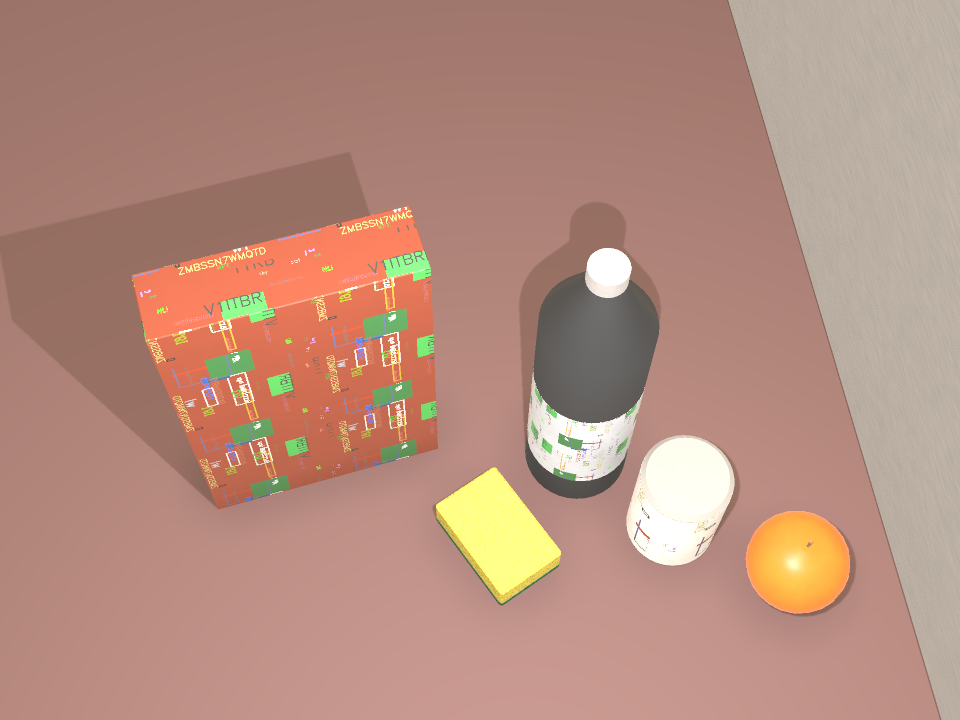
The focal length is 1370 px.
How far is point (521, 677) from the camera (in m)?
1.11
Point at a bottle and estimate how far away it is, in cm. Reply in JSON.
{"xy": [589, 376], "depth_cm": 97.2}
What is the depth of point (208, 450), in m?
1.07
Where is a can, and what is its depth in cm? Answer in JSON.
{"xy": [679, 499], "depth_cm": 106.1}
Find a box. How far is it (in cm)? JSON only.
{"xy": [298, 354], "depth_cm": 97.6}
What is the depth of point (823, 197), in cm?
190.7
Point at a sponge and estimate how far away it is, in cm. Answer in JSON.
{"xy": [498, 536], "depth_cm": 112.7}
